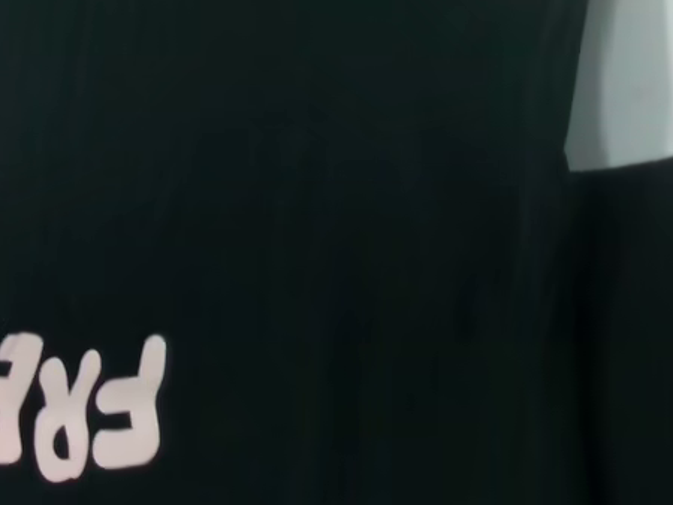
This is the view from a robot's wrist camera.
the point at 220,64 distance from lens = 362 mm.
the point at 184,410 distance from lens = 319 mm.
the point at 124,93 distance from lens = 398 mm.
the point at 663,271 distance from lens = 224 mm.
